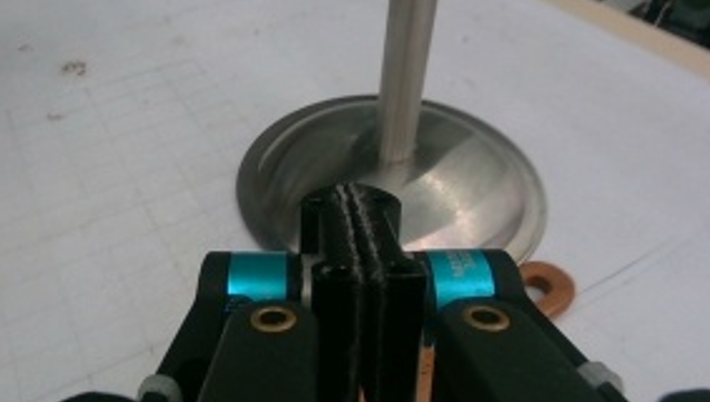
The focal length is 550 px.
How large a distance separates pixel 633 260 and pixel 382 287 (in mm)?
211

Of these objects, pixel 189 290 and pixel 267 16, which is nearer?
pixel 189 290

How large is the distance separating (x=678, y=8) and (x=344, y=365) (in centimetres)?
166.1

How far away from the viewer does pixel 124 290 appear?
0.218m

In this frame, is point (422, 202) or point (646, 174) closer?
point (422, 202)

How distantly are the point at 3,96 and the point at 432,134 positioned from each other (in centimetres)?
26.1

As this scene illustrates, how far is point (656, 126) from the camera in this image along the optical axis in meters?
0.322

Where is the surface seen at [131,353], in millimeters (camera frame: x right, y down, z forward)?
(-85, 58, 197)

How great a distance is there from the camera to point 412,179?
0.887 ft

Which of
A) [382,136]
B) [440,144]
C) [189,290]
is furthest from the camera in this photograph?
[440,144]

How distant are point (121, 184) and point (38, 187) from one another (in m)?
0.043

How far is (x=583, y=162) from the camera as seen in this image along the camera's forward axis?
0.296 m

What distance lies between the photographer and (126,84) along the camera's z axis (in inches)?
13.02

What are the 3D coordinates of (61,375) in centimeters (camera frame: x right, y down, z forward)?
(-10.8, 6.5, 18.8)

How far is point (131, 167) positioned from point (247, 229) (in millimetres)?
78

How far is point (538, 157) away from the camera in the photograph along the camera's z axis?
0.297 metres

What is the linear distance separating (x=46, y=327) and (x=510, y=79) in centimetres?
29.3

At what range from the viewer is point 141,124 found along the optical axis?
0.988 ft

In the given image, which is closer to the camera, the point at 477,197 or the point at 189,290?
the point at 189,290

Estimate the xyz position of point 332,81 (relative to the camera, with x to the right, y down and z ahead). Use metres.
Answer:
(-0.015, -0.074, 0.342)

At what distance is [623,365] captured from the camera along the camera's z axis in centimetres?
21.0

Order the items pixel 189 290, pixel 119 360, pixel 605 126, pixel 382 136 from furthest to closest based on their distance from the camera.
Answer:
pixel 605 126 > pixel 382 136 > pixel 189 290 > pixel 119 360

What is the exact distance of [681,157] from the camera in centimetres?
30.3
